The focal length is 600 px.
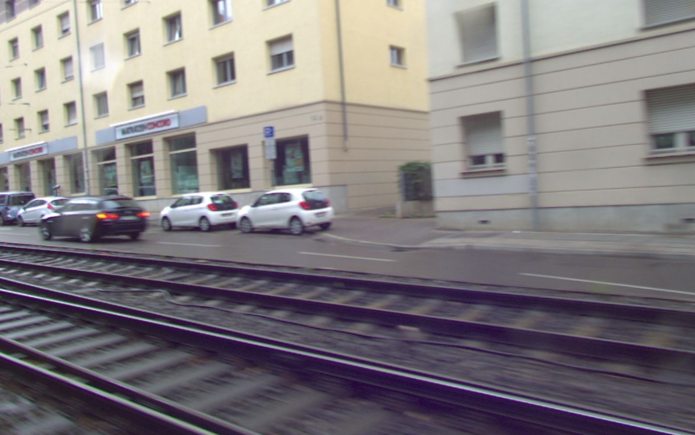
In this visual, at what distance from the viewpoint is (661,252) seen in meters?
11.7

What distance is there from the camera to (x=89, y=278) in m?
10.4

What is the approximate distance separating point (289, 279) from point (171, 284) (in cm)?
180

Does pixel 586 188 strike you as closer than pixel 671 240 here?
No

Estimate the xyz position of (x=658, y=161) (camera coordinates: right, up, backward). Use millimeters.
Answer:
(7185, 1274, -14157)

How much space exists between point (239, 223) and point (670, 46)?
45.5ft

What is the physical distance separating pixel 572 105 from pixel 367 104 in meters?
12.5

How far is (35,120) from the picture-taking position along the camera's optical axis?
1577 inches

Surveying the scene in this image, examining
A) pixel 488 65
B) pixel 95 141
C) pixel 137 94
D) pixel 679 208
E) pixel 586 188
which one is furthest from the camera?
pixel 95 141

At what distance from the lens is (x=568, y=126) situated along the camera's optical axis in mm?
15330

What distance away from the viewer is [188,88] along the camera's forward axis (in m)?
29.5

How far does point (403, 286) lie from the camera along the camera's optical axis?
813 centimetres

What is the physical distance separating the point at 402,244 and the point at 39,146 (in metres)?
32.8

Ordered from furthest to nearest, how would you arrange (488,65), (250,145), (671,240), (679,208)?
(250,145), (488,65), (679,208), (671,240)

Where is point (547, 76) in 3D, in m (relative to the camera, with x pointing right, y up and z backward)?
(5.14, 3.54, -15.58)

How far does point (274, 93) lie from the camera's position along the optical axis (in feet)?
84.9

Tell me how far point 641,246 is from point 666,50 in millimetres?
4717

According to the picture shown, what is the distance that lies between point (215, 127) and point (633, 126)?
63.2ft

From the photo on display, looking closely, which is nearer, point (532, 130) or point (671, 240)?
point (671, 240)

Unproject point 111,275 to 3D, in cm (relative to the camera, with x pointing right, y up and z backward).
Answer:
(-401, -95, -1011)

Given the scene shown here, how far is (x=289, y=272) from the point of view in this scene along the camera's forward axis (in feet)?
33.4

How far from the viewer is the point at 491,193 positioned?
16759mm

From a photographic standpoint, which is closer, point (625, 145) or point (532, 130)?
point (625, 145)
